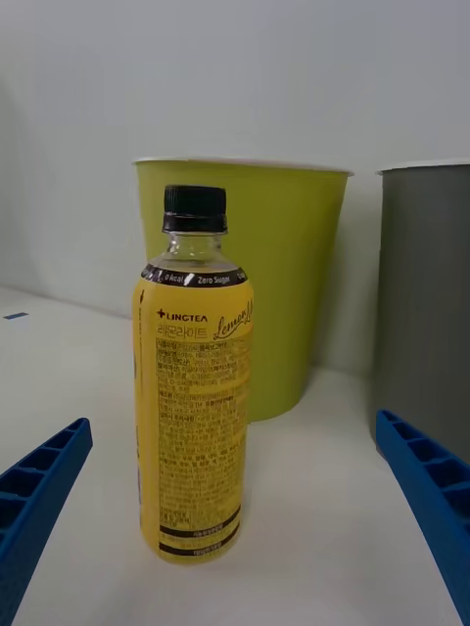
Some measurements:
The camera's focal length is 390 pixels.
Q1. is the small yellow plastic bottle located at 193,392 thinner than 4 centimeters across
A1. no

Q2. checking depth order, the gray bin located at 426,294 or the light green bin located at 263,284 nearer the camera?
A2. the gray bin

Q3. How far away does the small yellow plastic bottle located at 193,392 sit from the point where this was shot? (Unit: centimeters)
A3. 18.1 centimeters

